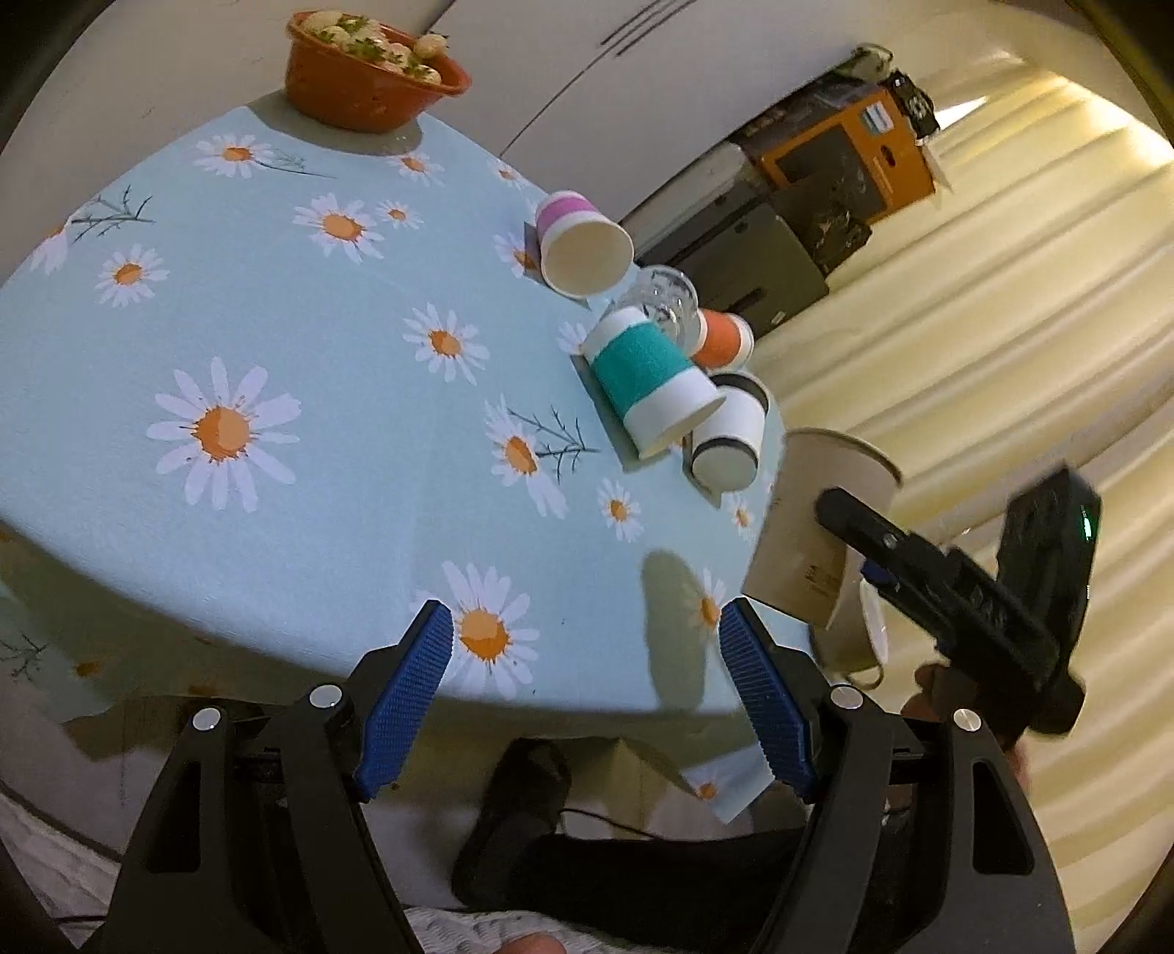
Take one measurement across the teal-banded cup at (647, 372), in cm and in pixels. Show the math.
True span ≈ 5.9 cm
Opposite edges: (610, 402), (678, 349)
Span in pixels = √((678 − 610)² + (402 − 349)²) = 86 px
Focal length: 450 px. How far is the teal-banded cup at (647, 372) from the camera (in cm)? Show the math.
Distance from the camera = focal length × true span / span in pixels = 450 × 5.9 / 86 = 30.9 cm
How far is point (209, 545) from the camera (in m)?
0.111
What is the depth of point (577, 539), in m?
0.244
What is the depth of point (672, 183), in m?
1.348
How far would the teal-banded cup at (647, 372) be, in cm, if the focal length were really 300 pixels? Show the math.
Distance from the camera = focal length × true span / span in pixels = 300 × 5.9 / 86 = 20.6 cm
